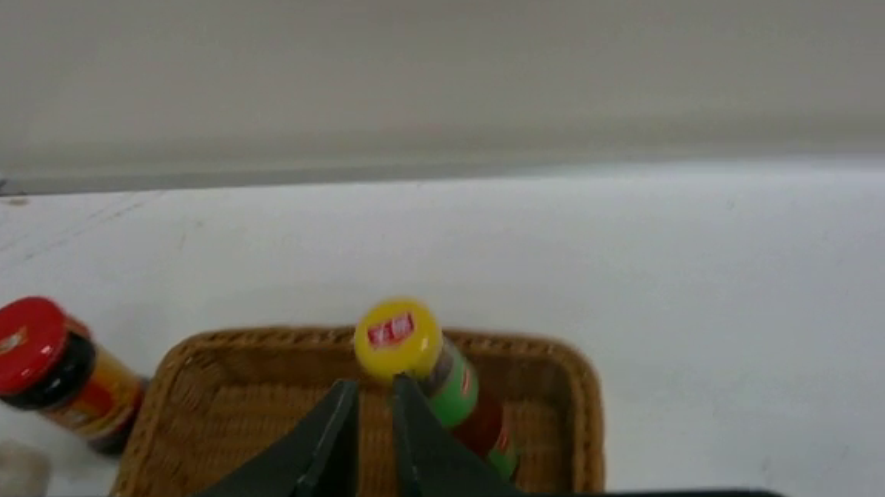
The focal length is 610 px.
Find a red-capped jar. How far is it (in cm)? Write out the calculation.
Position in the image: (34, 357)
Opposite edges: (38, 410), (82, 325)
Apparent size = sqrt((82 - 38)^2 + (410 - 325)^2) = 96 px
Physical size: about 5.7 cm
Distance = focal length * physical size / apparent size = 610 * 5.7 / 96 = 36.2 cm
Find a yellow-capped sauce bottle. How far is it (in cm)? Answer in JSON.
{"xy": [400, 339], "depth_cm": 22.7}
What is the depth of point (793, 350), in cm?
39.0
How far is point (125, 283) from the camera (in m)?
0.557
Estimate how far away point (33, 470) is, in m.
0.450
